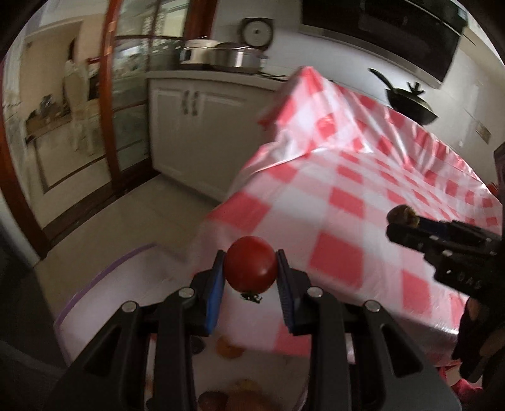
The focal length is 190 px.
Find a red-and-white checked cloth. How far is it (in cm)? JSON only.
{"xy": [342, 159], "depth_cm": 38.7}
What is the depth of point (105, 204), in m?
1.072
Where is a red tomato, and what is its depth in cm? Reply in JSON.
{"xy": [249, 267], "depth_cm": 9.8}
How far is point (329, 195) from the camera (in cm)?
25.3
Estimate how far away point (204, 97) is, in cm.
78.8
